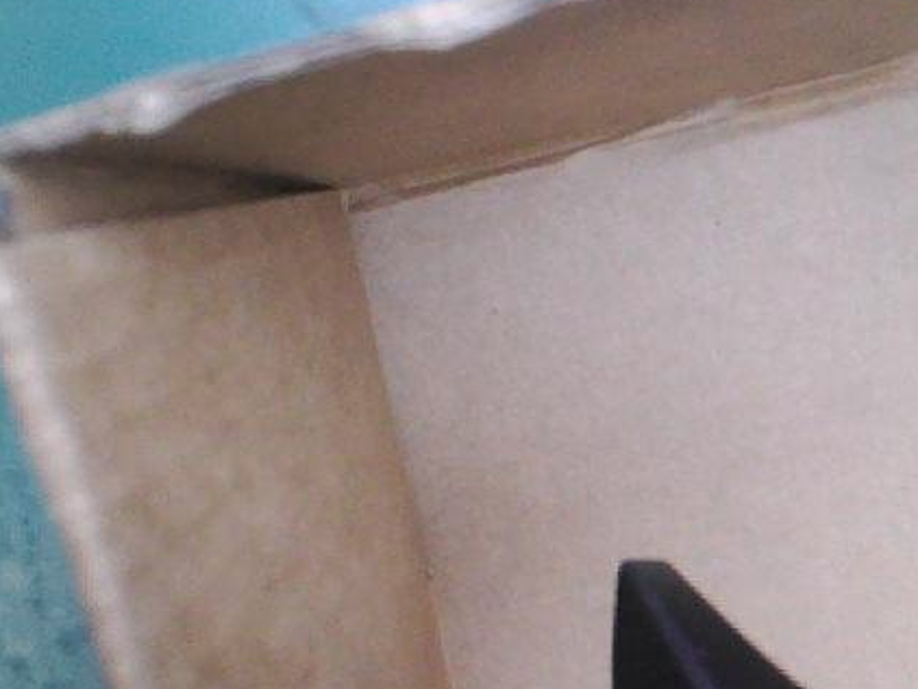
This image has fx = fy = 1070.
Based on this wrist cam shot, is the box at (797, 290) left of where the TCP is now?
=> no
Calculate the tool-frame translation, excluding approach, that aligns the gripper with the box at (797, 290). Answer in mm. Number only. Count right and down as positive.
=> (56, -22)
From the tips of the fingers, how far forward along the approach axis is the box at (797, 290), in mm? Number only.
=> 65
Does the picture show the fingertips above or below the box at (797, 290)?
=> below
